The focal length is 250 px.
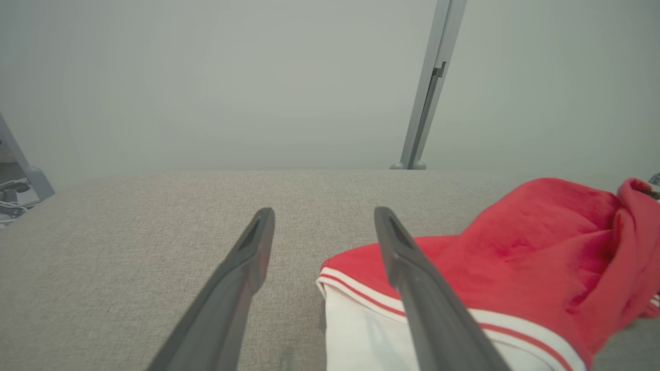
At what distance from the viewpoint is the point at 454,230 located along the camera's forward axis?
0.881 ft

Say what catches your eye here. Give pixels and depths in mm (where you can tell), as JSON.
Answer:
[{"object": "white band", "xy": [368, 290]}, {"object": "metal post", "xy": [430, 87], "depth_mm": 629}]

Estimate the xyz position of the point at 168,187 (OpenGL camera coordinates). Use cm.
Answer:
(-21.4, 1.3, -33.0)

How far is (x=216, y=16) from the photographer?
1.603 ft

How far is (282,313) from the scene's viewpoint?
0.593ft

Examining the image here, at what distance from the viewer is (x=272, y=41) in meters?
0.525

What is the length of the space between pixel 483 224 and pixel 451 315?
15.7cm

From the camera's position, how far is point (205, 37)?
0.506 meters

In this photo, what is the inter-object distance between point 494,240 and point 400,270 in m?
0.142

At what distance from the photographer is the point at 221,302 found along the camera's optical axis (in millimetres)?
65

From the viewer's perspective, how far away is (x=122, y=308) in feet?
0.582

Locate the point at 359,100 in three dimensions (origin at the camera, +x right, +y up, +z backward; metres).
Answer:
(0.069, 0.235, -0.616)

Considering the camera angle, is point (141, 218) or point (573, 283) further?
point (141, 218)

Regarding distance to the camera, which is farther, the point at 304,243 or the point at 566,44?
the point at 566,44

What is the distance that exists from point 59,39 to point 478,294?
2.620ft

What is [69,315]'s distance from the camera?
17.1 cm

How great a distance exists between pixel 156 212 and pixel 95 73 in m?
0.475

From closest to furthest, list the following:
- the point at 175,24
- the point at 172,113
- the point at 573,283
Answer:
the point at 573,283
the point at 175,24
the point at 172,113
